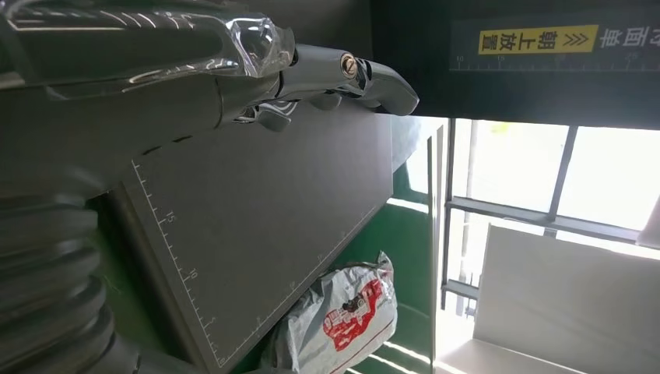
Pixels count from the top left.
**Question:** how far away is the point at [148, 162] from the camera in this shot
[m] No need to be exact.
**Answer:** 0.21

